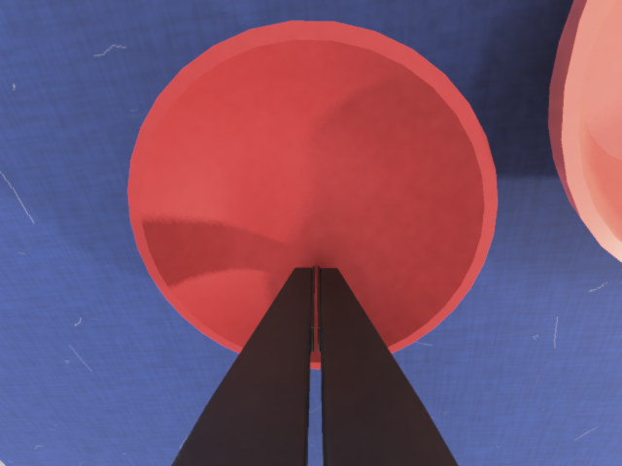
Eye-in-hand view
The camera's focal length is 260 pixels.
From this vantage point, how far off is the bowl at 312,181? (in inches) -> 3.2 in
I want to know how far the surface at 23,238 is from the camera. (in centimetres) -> 9.9 cm
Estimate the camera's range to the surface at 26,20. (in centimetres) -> 7.2 cm
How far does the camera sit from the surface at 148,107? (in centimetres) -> 7.9 cm
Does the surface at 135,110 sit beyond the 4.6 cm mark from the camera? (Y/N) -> Y
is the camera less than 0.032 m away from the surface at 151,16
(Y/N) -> N
